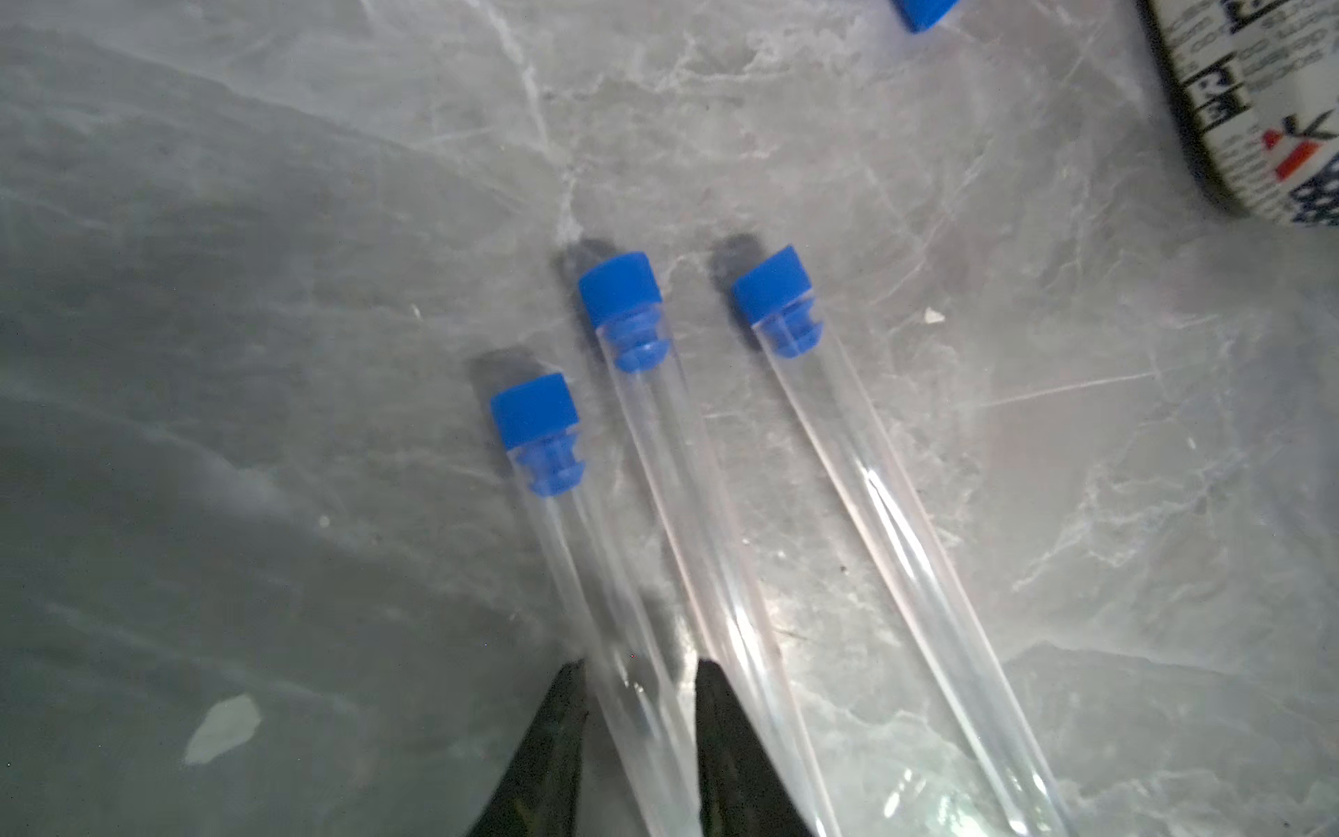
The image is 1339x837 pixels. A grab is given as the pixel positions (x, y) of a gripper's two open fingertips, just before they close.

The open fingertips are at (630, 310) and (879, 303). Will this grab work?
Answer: No

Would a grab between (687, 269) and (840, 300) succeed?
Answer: Yes

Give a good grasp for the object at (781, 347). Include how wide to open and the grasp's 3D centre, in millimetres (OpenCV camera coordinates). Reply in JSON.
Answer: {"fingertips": [[698, 175], [841, 460]], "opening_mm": 70, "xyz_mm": [29, -21, 109]}

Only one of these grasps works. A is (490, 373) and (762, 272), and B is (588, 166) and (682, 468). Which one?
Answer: B

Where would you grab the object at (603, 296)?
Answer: [[588, 202], [676, 435]]

